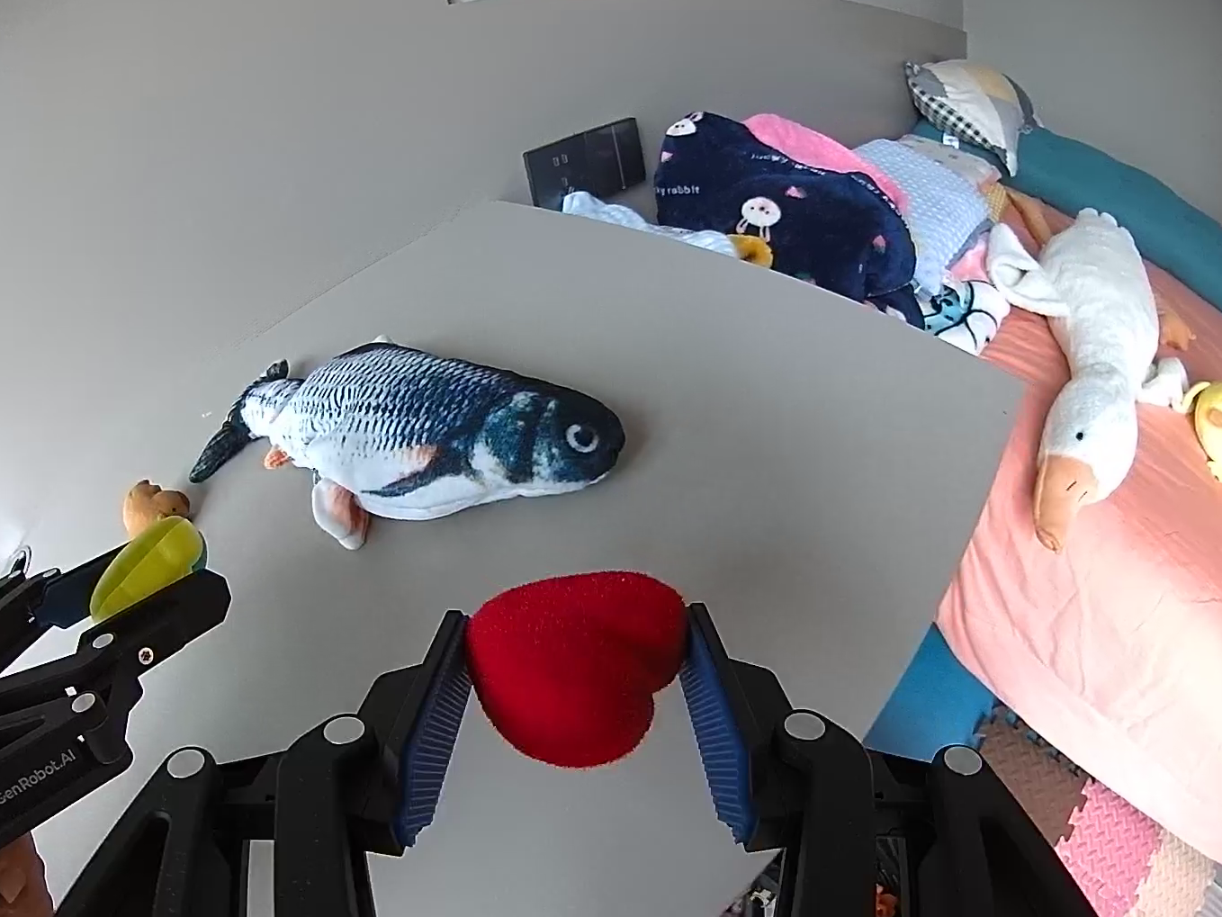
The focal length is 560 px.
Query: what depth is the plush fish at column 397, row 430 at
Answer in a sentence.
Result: The depth of the plush fish at column 397, row 430 is 0.219m.
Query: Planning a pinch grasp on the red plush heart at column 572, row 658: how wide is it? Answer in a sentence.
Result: In reality, the red plush heart at column 572, row 658 is 0.040m wide.
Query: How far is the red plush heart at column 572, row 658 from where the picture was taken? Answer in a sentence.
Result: The red plush heart at column 572, row 658 is at a depth of 0.097m.
